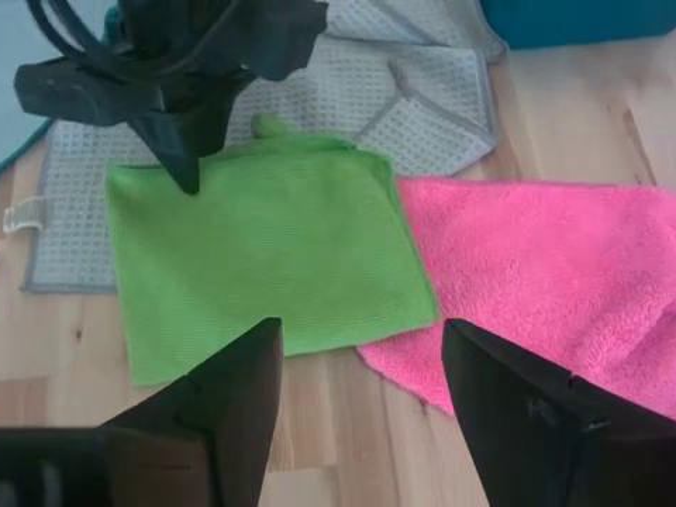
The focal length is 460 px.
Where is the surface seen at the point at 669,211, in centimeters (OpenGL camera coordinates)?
(23.5, 2.9, -33.1)

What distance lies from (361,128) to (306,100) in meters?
0.050

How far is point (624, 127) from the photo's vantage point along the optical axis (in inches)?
14.56

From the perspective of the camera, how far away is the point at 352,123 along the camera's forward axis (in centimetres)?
35.5

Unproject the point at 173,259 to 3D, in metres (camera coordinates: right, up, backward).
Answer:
(-0.108, -0.004, -0.297)

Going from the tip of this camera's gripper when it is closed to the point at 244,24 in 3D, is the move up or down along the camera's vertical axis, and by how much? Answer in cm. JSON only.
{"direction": "up", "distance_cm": 13.2}

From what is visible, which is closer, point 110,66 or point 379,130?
point 110,66

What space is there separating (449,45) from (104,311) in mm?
327

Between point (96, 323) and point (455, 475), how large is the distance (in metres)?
0.253

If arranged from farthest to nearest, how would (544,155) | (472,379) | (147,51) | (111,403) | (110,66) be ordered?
(544,155)
(111,403)
(147,51)
(110,66)
(472,379)

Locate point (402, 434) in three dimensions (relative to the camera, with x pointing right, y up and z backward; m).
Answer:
(0.040, -0.114, -0.289)

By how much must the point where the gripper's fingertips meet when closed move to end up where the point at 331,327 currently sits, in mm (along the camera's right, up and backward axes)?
(-10, -26, -174)

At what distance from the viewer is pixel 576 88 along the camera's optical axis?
0.380 m

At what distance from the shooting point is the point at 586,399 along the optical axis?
2.64 inches

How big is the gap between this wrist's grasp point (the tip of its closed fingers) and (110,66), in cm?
17.4

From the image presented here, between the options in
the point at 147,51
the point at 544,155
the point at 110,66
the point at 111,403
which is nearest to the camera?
the point at 110,66

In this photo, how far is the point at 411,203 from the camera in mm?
331

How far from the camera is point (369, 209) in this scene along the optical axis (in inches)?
12.02

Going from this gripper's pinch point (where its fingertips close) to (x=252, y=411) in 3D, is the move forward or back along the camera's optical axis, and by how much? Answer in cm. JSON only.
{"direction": "back", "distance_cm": 3.3}

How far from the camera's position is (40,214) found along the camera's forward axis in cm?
32.2

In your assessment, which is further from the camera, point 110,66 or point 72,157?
point 72,157

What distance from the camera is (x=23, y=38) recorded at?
0.365m

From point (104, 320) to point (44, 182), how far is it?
11.8 centimetres

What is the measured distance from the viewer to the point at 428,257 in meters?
0.321

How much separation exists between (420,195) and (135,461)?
0.310 m

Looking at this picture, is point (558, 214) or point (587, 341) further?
point (558, 214)

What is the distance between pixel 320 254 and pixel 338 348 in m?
0.064
